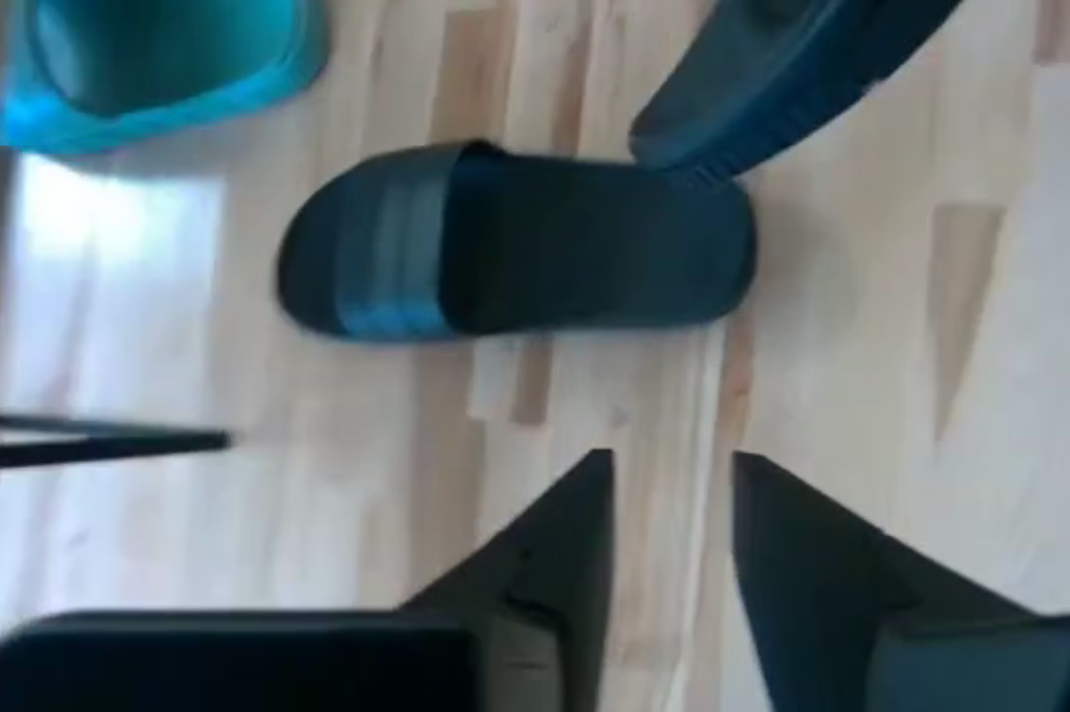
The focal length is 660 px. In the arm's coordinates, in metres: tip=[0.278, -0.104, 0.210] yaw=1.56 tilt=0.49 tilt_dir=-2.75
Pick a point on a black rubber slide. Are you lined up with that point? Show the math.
Black rubber slide: at (464, 239)
Going straight down, the gripper lands at: (739, 448)
Error right in the image: about -0.129 m
Error up in the image: about 0.104 m
Image right, in the arm's axes = (cos(yaw), sin(yaw)) = (cos(1.56), sin(1.56)) = (0.011, 1.000)
Image up, in the arm's axes = (-sin(yaw), cos(yaw)) = (-1.000, 0.011)
Move = error right * image right + error up * image up = -0.129 * (0.011, 1.000) + 0.104 * (-1.000, 0.011) = (-0.105, -0.128) m
Target = tip + move = (0.278, -0.104) + (-0.105, -0.128) = (0.173, -0.232) m
Distance to move = sqrt((-0.105)^2 + (-0.128)^2) = 0.166 m
Lined up (within 0.02 m)? 0.166 >= 0.02, so no
